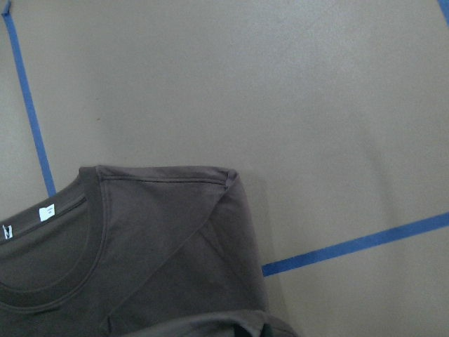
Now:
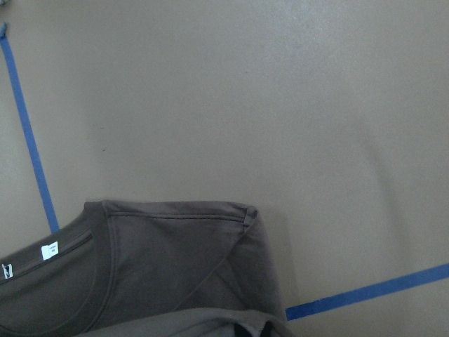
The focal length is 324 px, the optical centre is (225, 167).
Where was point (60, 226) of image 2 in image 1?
[57, 190]
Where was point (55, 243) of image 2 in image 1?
[52, 205]
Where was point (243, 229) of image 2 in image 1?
[224, 190]
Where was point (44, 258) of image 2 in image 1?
[41, 220]
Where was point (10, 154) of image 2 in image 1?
[11, 123]
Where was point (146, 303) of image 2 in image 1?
[134, 261]
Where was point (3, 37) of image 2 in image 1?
[7, 14]
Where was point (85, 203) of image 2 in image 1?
[80, 168]
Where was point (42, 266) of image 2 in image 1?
[39, 227]
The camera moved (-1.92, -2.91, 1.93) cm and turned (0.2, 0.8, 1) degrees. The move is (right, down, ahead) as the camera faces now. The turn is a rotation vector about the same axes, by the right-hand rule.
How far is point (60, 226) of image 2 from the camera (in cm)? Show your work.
Match in image 1: (57, 190)
Lens distortion: small
With the camera's turn undone = (57, 190) rotated by (-0.2, -0.8, -1) degrees = (52, 194)
Shift in y = 194 − 226 = -32 px
Pixels from centre = 194 − 167 = 27 px
Depth = (focal length × move down − pixels from centre × move ahead) ÷ shift = (324 × (-2.91) − 27 × 1.93) ÷ (-32) = (-942.84 − 52.11) ÷ (-32) = -994.95 ÷ (-32) = 31.1 cm
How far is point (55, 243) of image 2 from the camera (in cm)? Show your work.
Match in image 1: (52, 205)
Lens distortion: small
With the camera's turn undone = (52, 205) rotated by (-0.2, -0.8, -1) degrees = (47, 210)
Shift in y = 210 − 243 = -33 px
Pixels from centre = 210 − 167 = 43 px
Depth = (focal length × move down − pixels from centre × move ahead) ÷ shift = (324 × (-2.91) − 43 × 1.93) ÷ (-33) = (-942.84 − 82.99) ÷ (-33) = -1025.83 ÷ (-33) = 31.1 cm
